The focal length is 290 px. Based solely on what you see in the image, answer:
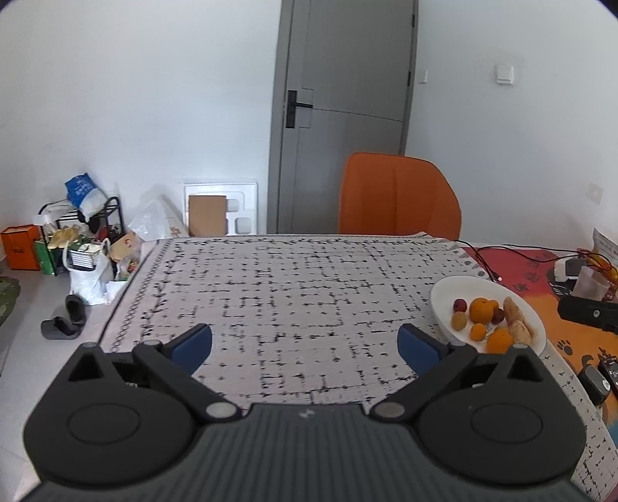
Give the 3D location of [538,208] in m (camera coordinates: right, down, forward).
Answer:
(0.851, -0.186, 0.797)

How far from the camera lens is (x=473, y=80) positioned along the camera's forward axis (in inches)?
39.99

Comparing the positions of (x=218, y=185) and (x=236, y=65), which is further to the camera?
(x=218, y=185)

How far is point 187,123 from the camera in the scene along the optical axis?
4.876 feet

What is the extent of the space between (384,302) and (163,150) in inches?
65.25

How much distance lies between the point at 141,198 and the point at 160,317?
1.625m

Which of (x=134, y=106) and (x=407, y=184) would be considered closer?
(x=407, y=184)

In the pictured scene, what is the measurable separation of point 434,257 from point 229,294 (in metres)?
0.417

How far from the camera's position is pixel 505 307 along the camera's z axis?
0.374 m

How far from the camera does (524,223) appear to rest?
872 millimetres

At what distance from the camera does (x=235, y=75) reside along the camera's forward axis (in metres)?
1.402

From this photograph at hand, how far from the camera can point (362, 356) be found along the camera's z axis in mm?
330

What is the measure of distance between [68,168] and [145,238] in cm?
84.8

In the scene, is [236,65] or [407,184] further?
[236,65]

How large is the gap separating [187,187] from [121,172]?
48.7 centimetres

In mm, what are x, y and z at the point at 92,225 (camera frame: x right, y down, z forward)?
(-1372, -215, 1468)

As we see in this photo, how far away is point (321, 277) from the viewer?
0.474 metres

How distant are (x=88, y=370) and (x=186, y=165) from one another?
1.783 m

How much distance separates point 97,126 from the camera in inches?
52.65

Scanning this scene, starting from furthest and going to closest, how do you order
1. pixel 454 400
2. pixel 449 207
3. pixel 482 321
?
pixel 449 207
pixel 482 321
pixel 454 400

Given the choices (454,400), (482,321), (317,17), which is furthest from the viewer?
(317,17)

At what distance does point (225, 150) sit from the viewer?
161.0cm

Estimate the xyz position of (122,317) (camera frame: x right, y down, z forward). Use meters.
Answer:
(-0.259, 0.082, 0.341)
